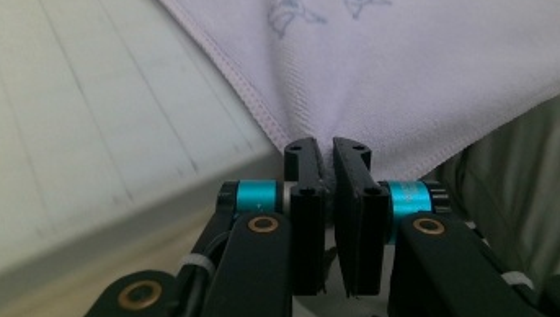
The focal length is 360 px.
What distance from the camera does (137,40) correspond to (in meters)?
0.14

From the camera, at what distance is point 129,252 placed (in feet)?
0.30

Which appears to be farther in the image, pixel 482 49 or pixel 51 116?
pixel 482 49

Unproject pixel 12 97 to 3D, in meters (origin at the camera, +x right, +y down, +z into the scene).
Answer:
(-0.086, -0.020, 0.114)

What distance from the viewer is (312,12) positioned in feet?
0.56

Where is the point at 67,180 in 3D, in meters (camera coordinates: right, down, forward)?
(-0.061, 0.006, 0.103)

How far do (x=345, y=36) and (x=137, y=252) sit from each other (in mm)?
129

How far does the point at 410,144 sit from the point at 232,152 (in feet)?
0.24

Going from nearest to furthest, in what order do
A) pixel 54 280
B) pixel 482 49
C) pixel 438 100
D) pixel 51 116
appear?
pixel 54 280
pixel 51 116
pixel 438 100
pixel 482 49

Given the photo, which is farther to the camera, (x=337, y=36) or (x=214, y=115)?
(x=337, y=36)

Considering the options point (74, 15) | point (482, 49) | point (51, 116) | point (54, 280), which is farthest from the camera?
point (482, 49)

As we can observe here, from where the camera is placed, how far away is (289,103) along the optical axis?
12.3 cm

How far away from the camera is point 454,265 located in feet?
0.20

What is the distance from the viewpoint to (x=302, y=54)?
0.15m

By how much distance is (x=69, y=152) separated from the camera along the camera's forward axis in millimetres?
108

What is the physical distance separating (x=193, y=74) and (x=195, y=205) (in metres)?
0.05

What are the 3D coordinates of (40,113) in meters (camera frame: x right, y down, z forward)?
(-0.076, -0.014, 0.113)

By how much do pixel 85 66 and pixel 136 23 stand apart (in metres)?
0.03

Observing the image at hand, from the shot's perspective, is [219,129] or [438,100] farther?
[438,100]

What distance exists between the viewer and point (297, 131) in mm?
116

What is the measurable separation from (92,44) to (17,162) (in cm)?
5.3

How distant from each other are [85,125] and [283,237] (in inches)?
3.22

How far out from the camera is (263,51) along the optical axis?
0.14 meters
